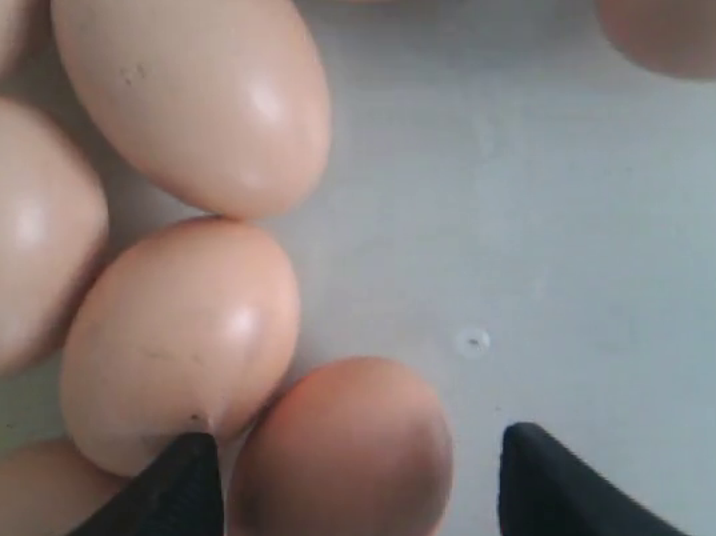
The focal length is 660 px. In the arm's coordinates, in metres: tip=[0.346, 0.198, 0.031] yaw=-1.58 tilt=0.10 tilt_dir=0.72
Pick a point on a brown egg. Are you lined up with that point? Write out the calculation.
Brown egg: at (342, 483)
Spot straight below the gripper: (358, 478)
Offset right in the image ≈ -0.003 m
Offset up in the image ≈ 0.002 m
Image right, in the arm's axes = (cos(yaw), sin(yaw)) = (cos(-1.58), sin(-1.58)) = (-0.009, -1.000)
Image up, in the arm's axes = (-sin(yaw), cos(yaw)) = (1.000, -0.009)
Move = offset right × image right + offset up × image up = -0.003 × (-0.009, -1.000) + 0.002 × (1.000, -0.009) = (0.002, 0.003) m
Target = tip + move = (0.346, 0.198) + (0.002, 0.003) = (0.348, 0.201) m
Length of the move = √(0.002² + 0.003²) = 0.004 m
Lined up (within 0.02 m)? 0.004 < 0.02, so yes
